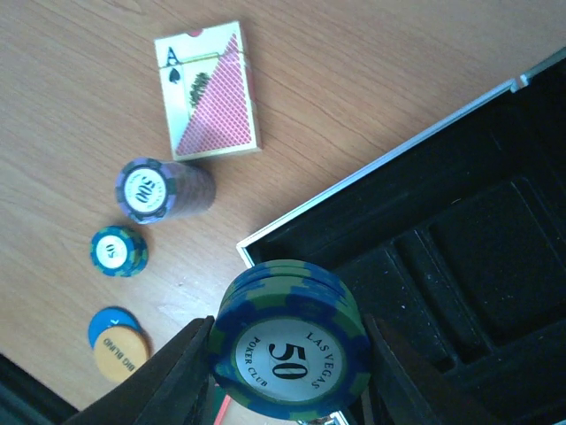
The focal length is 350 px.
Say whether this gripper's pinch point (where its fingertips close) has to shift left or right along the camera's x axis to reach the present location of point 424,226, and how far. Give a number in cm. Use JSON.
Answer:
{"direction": "right", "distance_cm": 9.6}

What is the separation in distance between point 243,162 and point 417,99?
0.446 ft

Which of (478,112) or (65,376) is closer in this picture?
(478,112)

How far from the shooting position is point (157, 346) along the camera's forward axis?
0.954 ft

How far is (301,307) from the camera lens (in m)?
0.075

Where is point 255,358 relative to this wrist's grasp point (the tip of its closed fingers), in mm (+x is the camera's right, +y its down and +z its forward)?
(-8, 0, -15)

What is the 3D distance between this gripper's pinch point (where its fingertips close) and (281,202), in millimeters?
176

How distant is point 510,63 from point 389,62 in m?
0.081

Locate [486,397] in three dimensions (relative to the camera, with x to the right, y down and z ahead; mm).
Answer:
(141, 129, 238)

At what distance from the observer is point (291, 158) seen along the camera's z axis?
10.38 inches

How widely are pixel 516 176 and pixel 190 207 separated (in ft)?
0.717

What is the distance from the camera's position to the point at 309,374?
0.080 m

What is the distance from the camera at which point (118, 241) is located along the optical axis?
0.272 meters

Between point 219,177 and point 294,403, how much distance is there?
0.688 ft

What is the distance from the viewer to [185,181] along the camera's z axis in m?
0.221

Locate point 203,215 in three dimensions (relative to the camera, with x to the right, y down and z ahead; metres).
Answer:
(-0.064, 0.003, 0.277)

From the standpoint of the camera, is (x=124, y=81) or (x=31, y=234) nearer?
(x=124, y=81)

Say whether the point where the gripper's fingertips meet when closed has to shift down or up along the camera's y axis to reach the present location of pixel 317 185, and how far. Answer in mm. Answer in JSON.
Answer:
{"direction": "up", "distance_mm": 54}

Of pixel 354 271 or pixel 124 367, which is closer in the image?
pixel 354 271

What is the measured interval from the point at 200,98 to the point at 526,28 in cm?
23.0

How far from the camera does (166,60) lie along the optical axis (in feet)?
0.826

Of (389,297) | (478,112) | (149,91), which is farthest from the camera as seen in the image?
(149,91)

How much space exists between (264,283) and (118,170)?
25.0cm

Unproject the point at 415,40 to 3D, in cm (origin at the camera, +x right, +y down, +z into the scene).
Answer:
(9.4, -12.2, 24.5)

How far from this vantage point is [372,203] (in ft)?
0.819

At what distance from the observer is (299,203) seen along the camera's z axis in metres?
0.265

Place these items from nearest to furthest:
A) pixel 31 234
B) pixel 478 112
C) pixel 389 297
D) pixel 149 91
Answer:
pixel 478 112 < pixel 389 297 < pixel 149 91 < pixel 31 234
